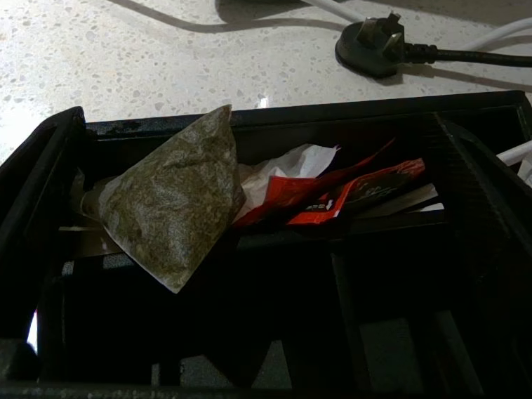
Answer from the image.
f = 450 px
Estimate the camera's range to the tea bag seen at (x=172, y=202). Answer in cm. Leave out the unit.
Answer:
12
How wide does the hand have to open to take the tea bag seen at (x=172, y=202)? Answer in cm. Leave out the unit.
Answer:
4
